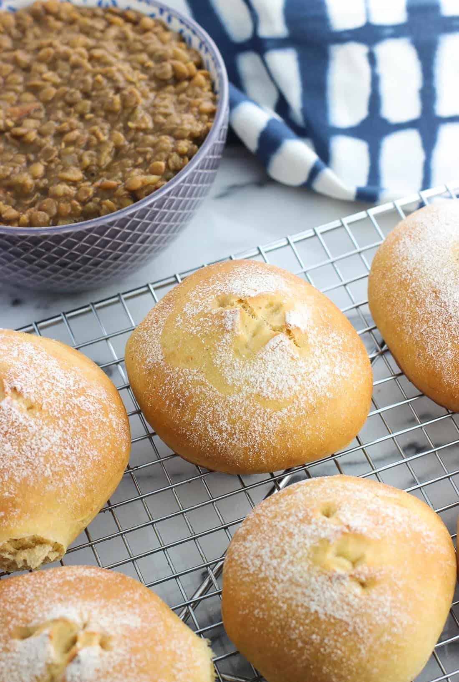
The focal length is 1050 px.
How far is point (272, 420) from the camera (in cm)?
40.8
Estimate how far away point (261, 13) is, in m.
0.514
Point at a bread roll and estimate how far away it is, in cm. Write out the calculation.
Position in the image: (248, 369)
Edge pixels: (127, 342), (369, 398)
Apparent size = sqrt((369 - 127)^2 + (398 - 342)^2) = 248 px
Physical size ≈ 9.8 cm
Depth = focal length * physical size / apparent size = 1050 * 9.8 / 248 = 41.5 cm
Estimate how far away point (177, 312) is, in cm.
42.9
